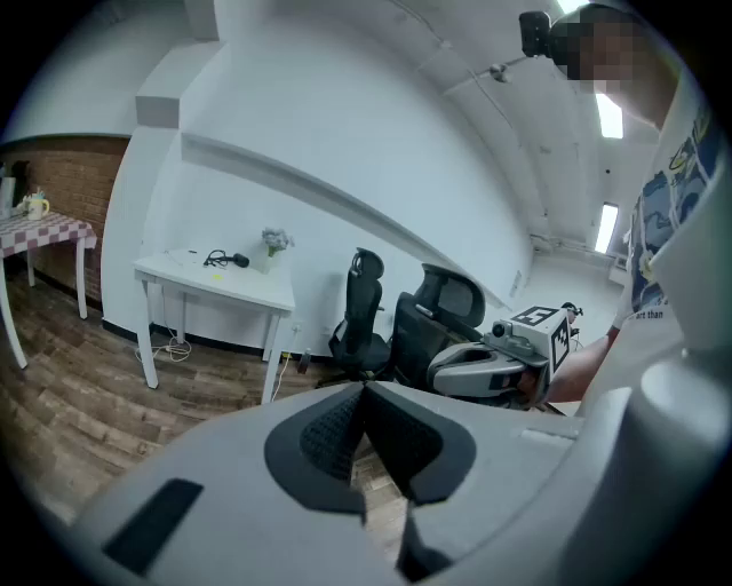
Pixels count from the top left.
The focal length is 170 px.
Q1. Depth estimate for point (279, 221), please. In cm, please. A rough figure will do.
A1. 116 cm.

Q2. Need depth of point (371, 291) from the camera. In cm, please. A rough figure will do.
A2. 105 cm.

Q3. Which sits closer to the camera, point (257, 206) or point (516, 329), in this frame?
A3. Point (516, 329).

